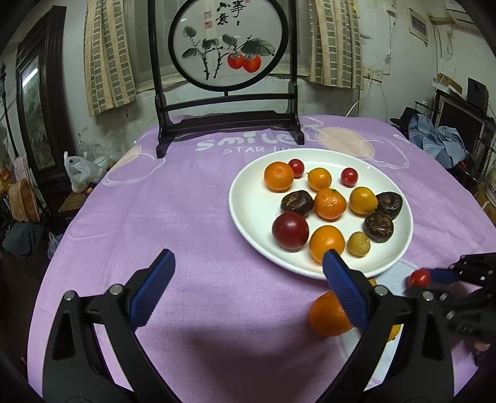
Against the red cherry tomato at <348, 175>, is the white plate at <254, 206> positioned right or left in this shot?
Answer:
left
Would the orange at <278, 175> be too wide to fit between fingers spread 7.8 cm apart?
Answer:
no
